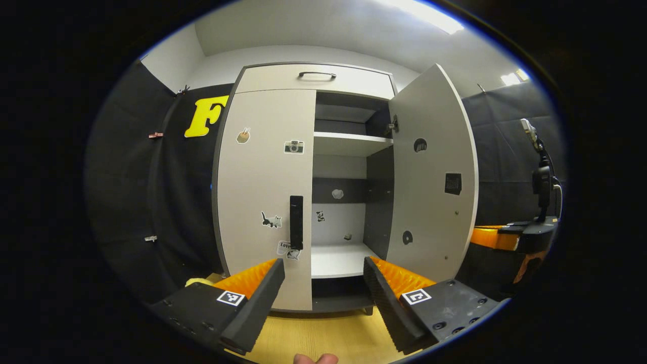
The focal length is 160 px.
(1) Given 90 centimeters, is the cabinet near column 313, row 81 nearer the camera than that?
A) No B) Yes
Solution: B) Yes
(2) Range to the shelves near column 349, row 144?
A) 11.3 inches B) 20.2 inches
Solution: B) 20.2 inches
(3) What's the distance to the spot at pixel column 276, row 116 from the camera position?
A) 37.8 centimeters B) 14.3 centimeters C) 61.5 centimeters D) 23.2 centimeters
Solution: A) 37.8 centimeters
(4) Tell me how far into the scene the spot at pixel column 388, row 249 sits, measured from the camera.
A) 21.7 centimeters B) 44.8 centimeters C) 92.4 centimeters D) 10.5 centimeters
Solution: B) 44.8 centimeters
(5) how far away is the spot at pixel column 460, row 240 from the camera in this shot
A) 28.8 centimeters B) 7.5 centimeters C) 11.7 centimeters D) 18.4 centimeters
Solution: D) 18.4 centimeters
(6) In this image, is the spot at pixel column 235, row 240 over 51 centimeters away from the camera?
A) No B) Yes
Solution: A) No
